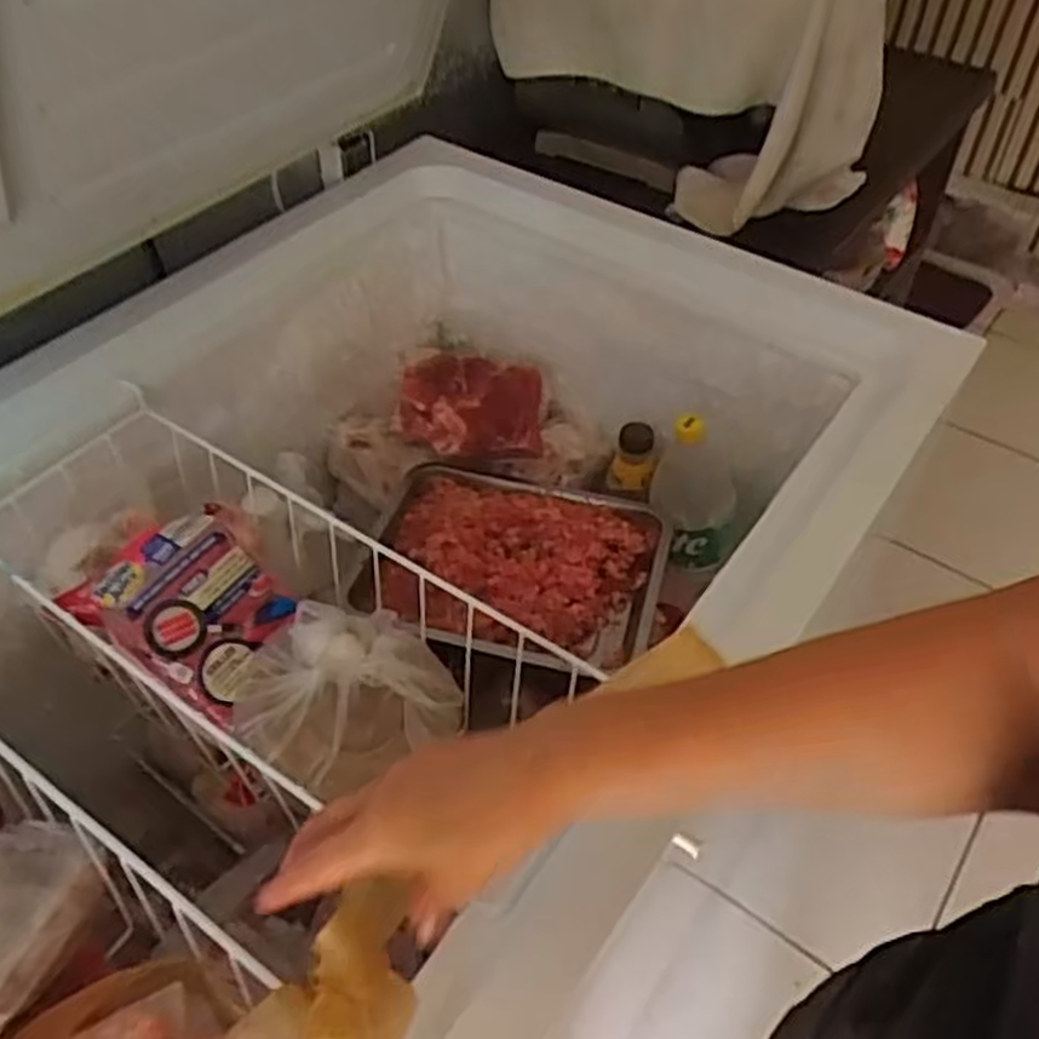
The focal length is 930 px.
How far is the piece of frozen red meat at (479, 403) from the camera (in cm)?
108.2
